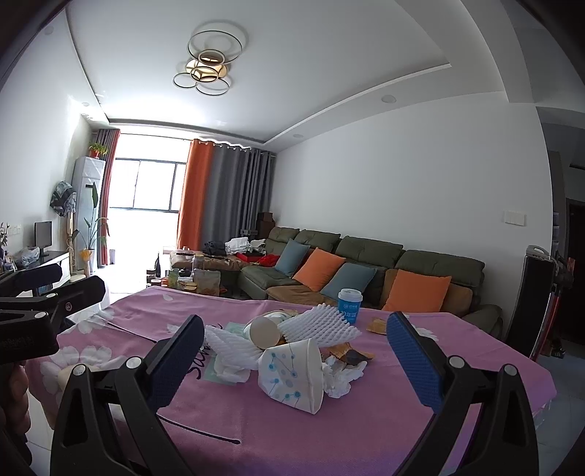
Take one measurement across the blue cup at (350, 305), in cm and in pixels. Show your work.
True size: about 5.4 cm
Edge pixels: (337, 302), (359, 308)
Size in the image = sqrt((359 - 337)^2 + (308 - 302)^2) = 23 px
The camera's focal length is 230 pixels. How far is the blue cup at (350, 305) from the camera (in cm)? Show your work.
Depth = focal length * true size / size in the image = 230 * 5.4 / 23 = 54.0 cm
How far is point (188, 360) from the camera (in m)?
0.085
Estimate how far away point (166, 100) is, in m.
2.046
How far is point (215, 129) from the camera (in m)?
3.253
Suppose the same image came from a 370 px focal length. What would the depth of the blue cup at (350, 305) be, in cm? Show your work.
Depth = focal length * true size / size in the image = 370 * 5.4 / 23 = 86.9 cm
